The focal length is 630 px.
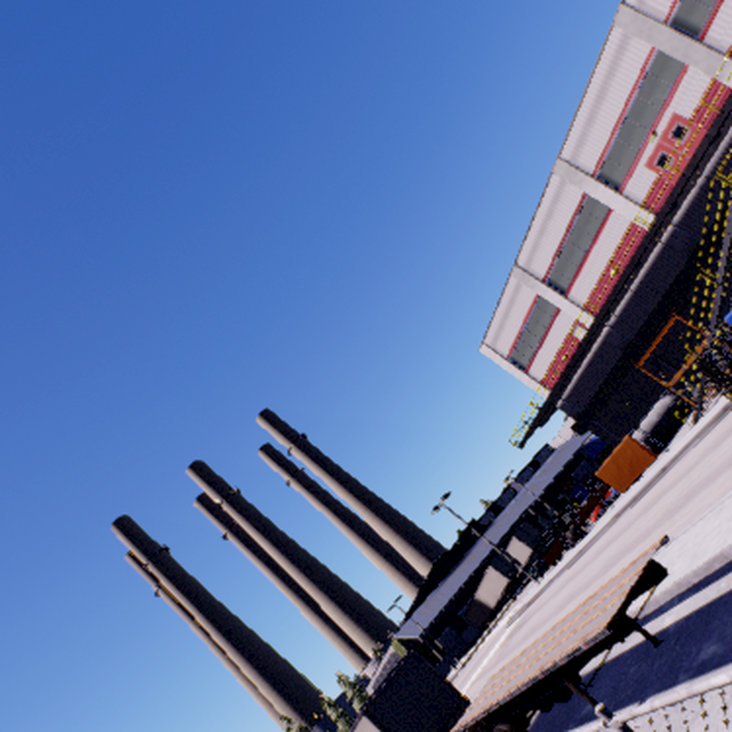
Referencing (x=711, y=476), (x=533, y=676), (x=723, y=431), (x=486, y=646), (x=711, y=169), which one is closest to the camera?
(x=533, y=676)

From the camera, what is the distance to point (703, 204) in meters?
33.3

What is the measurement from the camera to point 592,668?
15.1m

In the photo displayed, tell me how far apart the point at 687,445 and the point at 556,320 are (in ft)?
57.8

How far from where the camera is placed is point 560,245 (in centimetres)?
4053

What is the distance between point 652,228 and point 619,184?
15.9 ft

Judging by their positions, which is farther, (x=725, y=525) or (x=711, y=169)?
(x=711, y=169)

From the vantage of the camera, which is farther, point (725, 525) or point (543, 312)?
point (543, 312)

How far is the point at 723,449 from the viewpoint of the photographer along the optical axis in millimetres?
20028

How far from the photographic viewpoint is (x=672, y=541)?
15.1m

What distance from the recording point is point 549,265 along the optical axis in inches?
1648

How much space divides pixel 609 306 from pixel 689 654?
28983mm

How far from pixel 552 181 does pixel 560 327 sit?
10.1 m

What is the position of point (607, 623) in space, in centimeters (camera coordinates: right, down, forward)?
(365, 389, 882)

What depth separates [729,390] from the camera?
23406 millimetres

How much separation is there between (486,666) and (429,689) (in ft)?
74.6

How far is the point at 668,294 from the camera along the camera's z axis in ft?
117

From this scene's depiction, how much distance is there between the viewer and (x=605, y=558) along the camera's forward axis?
25.9 m

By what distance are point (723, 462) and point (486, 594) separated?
5693cm

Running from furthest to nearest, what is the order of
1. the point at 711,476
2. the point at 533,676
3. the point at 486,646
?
the point at 486,646, the point at 711,476, the point at 533,676

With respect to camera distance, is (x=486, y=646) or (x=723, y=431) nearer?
(x=723, y=431)

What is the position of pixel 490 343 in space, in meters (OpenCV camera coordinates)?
(9.93, -1.46, 49.33)

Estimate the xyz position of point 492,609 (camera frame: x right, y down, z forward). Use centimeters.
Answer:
(1519, 2927, 7090)
